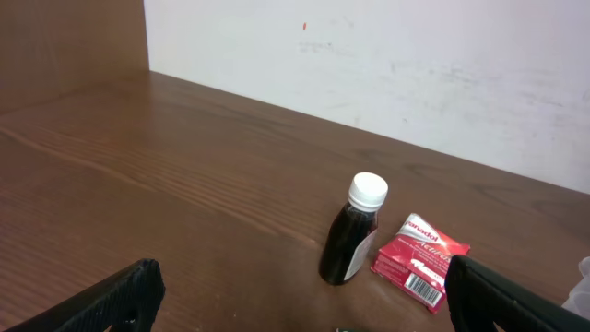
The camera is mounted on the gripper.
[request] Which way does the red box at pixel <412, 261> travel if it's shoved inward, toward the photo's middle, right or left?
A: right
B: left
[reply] B: left
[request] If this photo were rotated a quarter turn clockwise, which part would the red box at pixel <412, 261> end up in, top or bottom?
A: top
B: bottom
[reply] B: bottom
